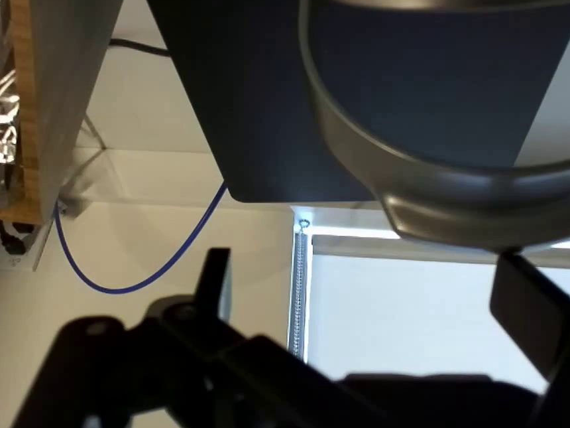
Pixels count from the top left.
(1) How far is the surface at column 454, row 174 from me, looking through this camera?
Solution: 14.1 cm.
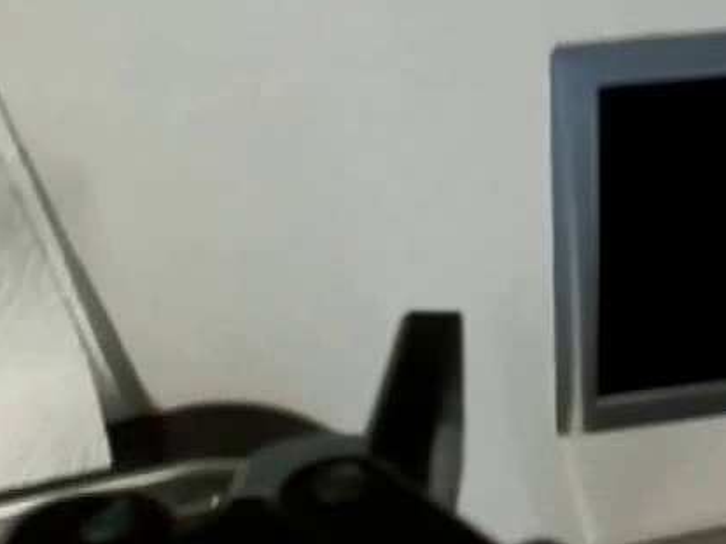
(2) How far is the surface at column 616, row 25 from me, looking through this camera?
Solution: 40.4 cm.
